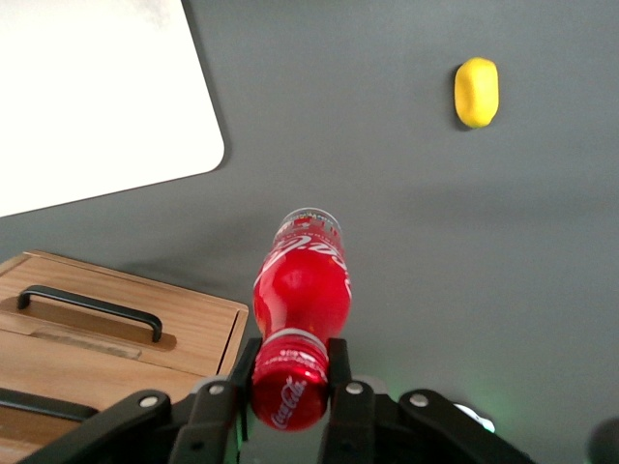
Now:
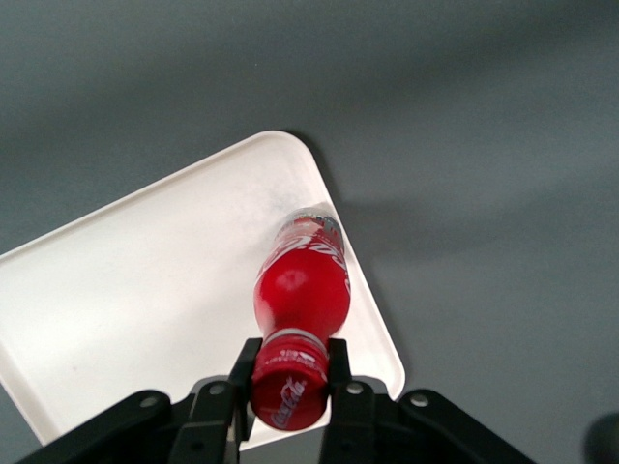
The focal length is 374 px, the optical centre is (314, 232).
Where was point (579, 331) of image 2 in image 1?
[341, 140]
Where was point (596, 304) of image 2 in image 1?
[353, 122]
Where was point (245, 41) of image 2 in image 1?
out of view
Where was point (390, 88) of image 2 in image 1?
out of view
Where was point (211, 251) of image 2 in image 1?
[92, 31]
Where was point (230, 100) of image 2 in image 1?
out of view
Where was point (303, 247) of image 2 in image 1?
moved
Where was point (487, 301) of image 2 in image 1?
[285, 107]
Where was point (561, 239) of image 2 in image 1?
[335, 70]
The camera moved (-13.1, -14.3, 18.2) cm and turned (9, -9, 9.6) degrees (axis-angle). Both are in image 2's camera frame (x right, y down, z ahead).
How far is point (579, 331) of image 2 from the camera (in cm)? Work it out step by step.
Match in image 1: (341, 140)
Lens distortion: small
With the camera's turn undone = (341, 140) rotated by (-9, 9, -9.6) degrees = (389, 191)
Disparity in x = 389 − 579 = -190 px
Pixels from centre = 389 − 314 = 75 px
Depth = (focal length × move right − pixels from centre × move ahead) ÷ disparity = (374 × (-13.1) − 75 × 18.2) ÷ (-190) = (-4899.4 − 1365) ÷ (-190) = -6264.4 ÷ (-190) = 33.0 cm
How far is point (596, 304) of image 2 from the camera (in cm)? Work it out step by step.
Match in image 1: (353, 122)
Lens distortion: small
With the camera's turn undone = (353, 122) rotated by (-9, 9, -9.6) degrees = (397, 172)
Disparity in x = 397 − 596 = -199 px
Pixels from centre = 397 − 314 = 83 px
Depth = (focal length × move right − pixels from centre × move ahead) ÷ disparity = (374 × (-13.1) − 83 × 18.2) ÷ (-199) = (-4899.4 − 1510.6) ÷ (-199) = -6410 ÷ (-199) = 32.2 cm
